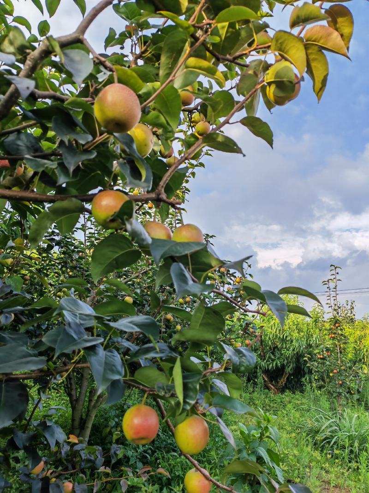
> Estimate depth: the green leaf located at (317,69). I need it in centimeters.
81.2 cm
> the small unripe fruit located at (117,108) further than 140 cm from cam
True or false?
false
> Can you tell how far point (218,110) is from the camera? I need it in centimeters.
83.5 cm
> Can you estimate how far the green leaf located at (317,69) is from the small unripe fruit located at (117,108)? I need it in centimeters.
31.3 cm
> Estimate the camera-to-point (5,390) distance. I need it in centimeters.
81.5 cm
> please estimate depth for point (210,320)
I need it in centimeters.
74.0 cm
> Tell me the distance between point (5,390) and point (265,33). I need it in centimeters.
65.1 cm
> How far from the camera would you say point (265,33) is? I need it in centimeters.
82.2 cm
